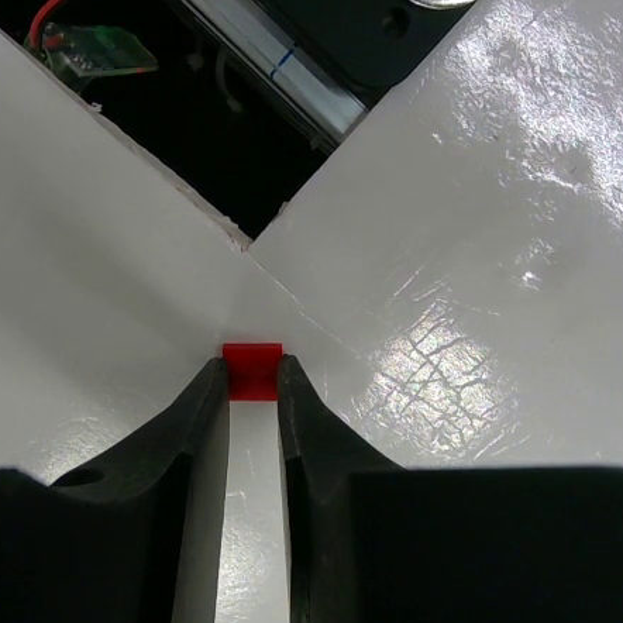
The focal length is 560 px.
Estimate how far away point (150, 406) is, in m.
0.158
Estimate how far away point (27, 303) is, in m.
0.149
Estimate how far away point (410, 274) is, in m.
0.145
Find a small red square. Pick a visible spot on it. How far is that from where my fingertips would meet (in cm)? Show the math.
Where the fingertips would meet: pixel (255, 369), depth ~ 14.9 cm
Small red square: pixel (251, 362), depth ~ 15.0 cm
Forward = object depth - fingertip depth = 15.0 - 14.9 = 0.1 cm
Right of the fingertips ~ -0.1 cm
Down from the fingertips ~ -0.2 cm
Total distance = sqrt(forward**2 + right**2 + down**2) = sqrt(0.1**2 + (-0.1)**2 + (-0.2)**2) = 0.2 cm
